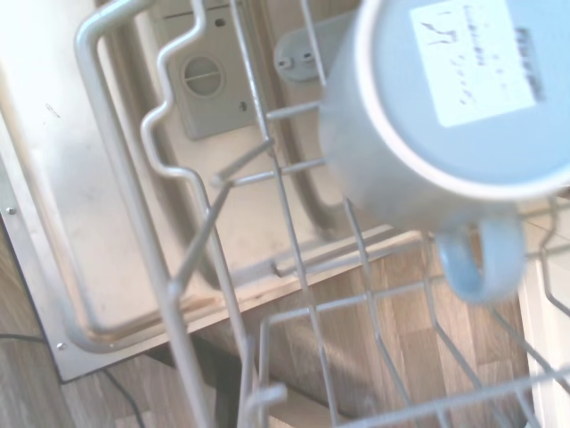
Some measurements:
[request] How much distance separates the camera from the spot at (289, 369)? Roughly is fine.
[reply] Approx. 100 centimetres.
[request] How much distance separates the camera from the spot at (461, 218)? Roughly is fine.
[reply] Approx. 17 centimetres.
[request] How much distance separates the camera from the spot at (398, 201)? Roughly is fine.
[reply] Approx. 18 centimetres.
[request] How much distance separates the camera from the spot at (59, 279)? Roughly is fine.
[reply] Approx. 44 centimetres.
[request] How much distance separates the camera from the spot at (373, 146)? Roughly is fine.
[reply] Approx. 16 centimetres.
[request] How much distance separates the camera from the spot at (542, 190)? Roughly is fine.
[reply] Approx. 15 centimetres.
